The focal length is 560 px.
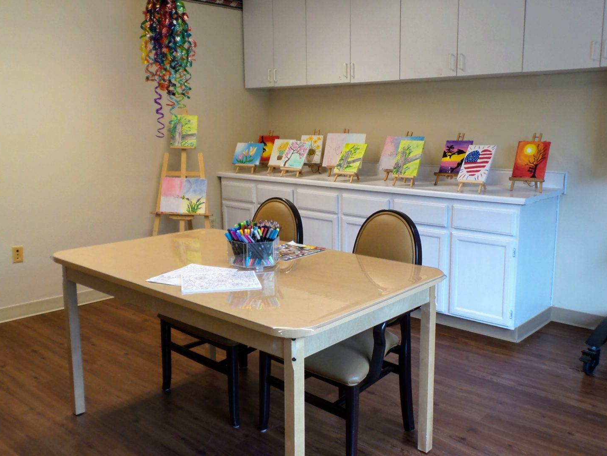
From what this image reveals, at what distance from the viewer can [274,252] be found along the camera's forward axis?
2.31 m

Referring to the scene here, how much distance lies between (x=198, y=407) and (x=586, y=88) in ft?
9.72

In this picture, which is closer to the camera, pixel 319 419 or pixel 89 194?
pixel 319 419

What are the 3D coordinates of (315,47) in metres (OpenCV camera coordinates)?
(0.10, -1.46, 4.58)

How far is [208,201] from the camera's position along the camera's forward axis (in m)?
5.07

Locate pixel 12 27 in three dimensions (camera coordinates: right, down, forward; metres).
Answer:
(-1.93, -1.33, 3.82)

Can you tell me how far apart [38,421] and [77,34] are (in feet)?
9.00

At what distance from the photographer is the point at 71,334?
2.64 metres

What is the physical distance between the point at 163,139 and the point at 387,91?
1.88 meters

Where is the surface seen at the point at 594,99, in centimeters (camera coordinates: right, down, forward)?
(182, -80, 346)

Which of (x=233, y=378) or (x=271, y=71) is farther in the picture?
(x=271, y=71)

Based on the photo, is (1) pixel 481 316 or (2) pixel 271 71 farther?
(2) pixel 271 71

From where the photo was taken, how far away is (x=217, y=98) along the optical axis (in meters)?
5.01

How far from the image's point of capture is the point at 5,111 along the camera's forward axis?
12.7 ft

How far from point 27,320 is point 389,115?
3.09 meters

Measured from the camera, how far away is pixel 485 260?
3.44 metres

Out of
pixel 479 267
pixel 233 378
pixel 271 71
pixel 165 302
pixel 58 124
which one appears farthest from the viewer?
pixel 271 71

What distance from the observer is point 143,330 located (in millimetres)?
3756

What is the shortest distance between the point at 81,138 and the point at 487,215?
116 inches

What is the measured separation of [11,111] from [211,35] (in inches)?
70.0

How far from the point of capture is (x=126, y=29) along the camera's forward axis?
4.38 m

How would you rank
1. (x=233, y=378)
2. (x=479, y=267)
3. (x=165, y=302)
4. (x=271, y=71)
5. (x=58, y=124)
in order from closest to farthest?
(x=165, y=302)
(x=233, y=378)
(x=479, y=267)
(x=58, y=124)
(x=271, y=71)

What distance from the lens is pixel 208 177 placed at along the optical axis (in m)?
5.04
